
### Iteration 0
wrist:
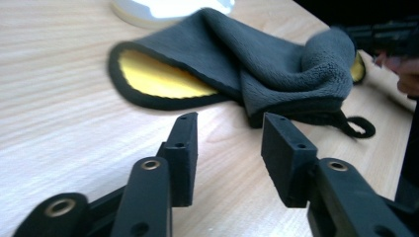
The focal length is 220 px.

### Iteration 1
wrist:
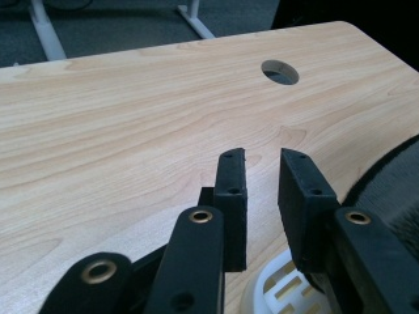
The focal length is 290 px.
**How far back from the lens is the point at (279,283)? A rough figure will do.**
17 cm

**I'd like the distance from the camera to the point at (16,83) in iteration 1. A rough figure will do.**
26 cm

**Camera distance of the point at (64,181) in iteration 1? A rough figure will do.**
21 cm

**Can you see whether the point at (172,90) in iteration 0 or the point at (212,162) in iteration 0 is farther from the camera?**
The point at (172,90) in iteration 0

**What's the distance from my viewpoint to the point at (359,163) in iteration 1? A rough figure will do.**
27 cm

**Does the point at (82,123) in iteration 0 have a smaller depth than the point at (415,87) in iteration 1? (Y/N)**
Y

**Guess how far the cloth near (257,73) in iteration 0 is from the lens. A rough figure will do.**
19 cm

